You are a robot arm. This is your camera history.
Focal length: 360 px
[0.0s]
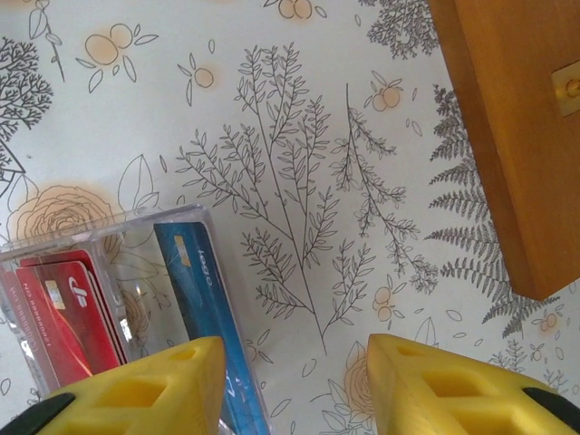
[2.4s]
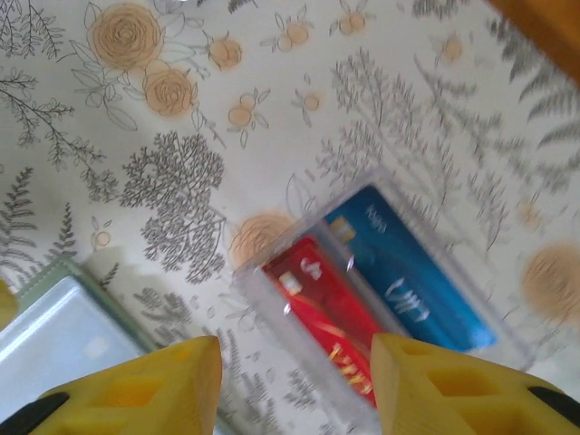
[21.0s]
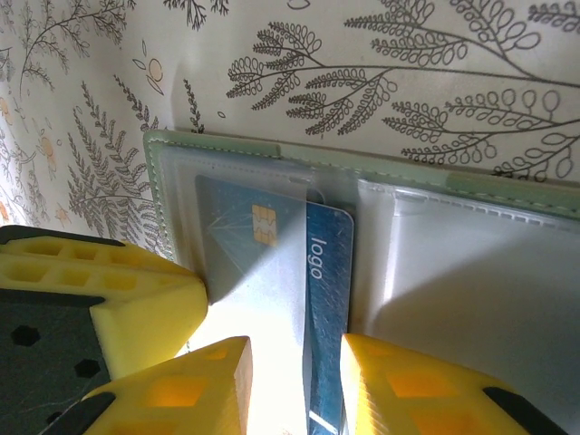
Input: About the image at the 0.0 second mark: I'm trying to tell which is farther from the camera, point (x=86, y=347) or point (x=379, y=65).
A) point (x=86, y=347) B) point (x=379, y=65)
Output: B
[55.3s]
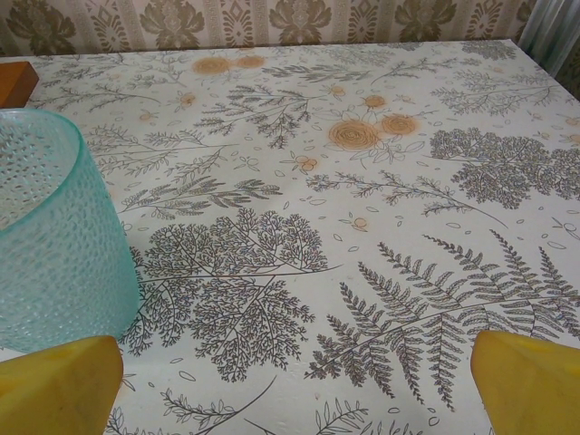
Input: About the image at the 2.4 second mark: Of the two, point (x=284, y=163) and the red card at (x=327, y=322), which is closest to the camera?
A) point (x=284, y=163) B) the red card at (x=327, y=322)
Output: B
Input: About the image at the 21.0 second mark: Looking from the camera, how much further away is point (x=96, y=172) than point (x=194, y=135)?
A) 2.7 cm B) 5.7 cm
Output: B
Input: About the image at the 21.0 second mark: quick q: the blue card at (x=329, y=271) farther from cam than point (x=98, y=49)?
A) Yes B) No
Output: B
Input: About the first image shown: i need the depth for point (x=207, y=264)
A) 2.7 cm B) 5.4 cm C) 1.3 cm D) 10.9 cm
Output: D
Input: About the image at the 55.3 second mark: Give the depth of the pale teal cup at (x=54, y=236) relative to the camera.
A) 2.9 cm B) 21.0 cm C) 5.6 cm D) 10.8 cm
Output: D
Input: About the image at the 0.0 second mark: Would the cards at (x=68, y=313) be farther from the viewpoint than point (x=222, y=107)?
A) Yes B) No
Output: B
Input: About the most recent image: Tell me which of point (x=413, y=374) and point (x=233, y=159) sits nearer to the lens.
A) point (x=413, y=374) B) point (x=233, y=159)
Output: A
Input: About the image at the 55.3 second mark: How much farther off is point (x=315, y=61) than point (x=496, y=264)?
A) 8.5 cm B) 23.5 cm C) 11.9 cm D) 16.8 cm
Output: D
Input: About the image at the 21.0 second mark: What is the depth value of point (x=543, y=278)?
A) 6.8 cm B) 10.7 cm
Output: A
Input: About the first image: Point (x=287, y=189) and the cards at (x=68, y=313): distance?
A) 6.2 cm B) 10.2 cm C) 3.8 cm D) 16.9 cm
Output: B
